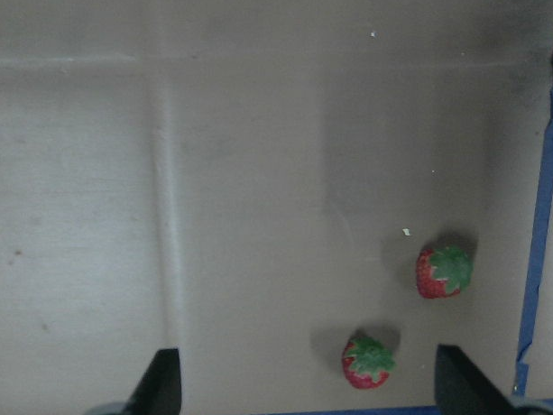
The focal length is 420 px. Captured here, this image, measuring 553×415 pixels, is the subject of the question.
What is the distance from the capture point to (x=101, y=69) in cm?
23.2

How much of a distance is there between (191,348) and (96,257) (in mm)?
84

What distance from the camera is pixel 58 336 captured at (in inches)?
10.46

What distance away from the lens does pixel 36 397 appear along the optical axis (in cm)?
27.4

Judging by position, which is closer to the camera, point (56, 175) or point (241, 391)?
point (56, 175)

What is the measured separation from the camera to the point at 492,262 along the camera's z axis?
0.268 meters

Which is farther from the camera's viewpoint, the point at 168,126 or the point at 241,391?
the point at 241,391

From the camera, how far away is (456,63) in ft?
0.786

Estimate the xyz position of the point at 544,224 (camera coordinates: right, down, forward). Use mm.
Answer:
(169, 11, 264)

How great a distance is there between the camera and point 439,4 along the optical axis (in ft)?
0.761

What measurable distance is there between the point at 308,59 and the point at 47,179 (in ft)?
0.545

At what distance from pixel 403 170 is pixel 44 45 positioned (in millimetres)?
215

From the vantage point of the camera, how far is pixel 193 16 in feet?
0.748

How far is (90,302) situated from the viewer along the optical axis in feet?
0.858

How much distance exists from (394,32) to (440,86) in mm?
41

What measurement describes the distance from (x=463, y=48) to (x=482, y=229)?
110 mm

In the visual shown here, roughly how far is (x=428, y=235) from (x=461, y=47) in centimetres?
11.2

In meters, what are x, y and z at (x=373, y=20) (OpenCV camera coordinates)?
(0.054, -0.104, 0.232)

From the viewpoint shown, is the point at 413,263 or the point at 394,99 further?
the point at 413,263

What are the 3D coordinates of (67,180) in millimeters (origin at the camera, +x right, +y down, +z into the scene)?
(-122, -16, 244)

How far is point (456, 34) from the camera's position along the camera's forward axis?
0.775ft
